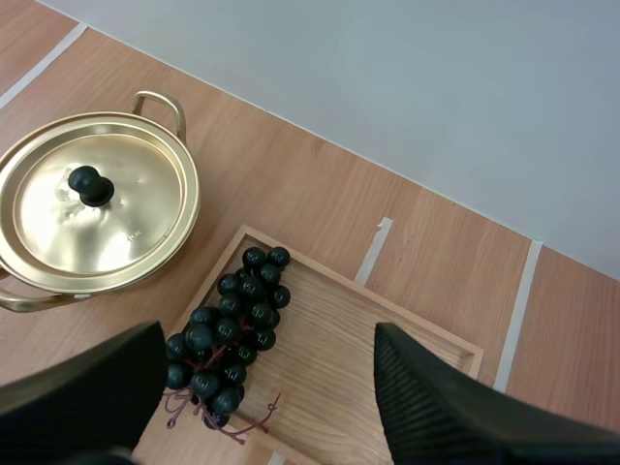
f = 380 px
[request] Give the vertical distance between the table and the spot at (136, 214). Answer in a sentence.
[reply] It's 7.2 centimeters up.
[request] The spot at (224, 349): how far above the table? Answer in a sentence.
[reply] It's 4.4 centimeters up.
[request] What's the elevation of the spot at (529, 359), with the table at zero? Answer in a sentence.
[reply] It's 0.0 centimeters up.
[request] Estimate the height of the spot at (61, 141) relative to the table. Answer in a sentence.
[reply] It's 7.0 centimeters up.
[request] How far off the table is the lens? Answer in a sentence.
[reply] It's 36.9 centimeters up.
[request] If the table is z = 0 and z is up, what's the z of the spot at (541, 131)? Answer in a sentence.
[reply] Its height is 13.7 centimeters.
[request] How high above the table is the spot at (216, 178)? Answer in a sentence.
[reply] It's 0.0 centimeters up.
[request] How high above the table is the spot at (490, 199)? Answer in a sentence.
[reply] Its height is 2.9 centimeters.
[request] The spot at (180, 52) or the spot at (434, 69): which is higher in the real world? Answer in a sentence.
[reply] The spot at (434, 69) is higher.
